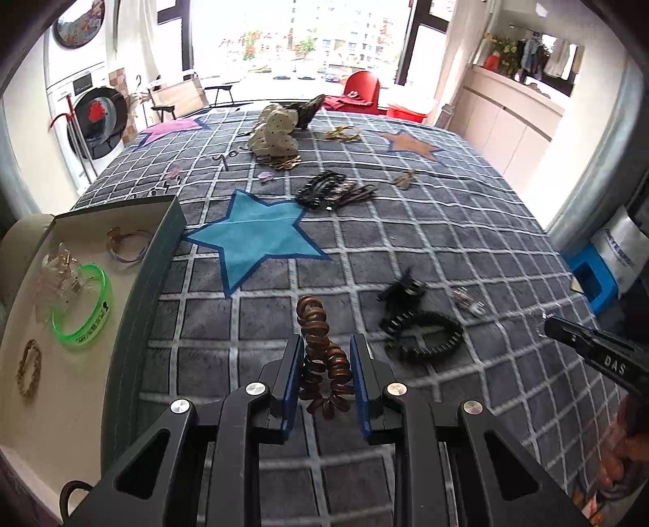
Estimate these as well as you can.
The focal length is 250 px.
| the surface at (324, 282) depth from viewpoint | 19.0 centimeters |
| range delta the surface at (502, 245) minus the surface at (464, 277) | 4.1 centimeters |
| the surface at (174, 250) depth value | 18.9 centimeters |
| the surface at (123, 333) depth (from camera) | 11.2 centimeters |
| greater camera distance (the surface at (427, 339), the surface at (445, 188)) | the surface at (445, 188) |
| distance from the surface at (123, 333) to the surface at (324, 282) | 14.7 centimeters |
